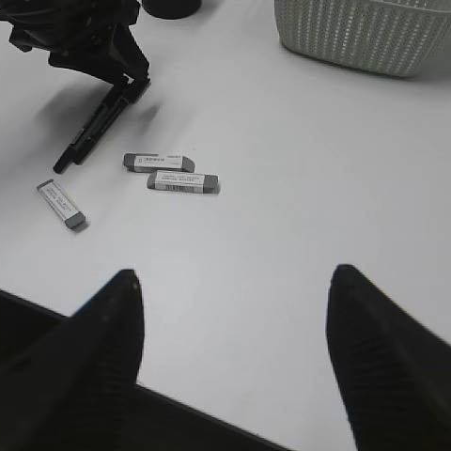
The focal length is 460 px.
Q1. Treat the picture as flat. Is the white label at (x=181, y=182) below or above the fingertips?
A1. Above

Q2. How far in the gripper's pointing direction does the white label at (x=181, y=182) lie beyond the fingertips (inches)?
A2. Roughly 11 in

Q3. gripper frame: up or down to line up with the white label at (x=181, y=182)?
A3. Down

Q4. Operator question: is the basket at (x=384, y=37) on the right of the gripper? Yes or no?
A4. Yes

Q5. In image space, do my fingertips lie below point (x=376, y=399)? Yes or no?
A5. No

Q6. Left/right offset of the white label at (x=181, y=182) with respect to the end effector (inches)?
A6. Left: 2 in

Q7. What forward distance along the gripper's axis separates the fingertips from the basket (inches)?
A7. Roughly 16 in

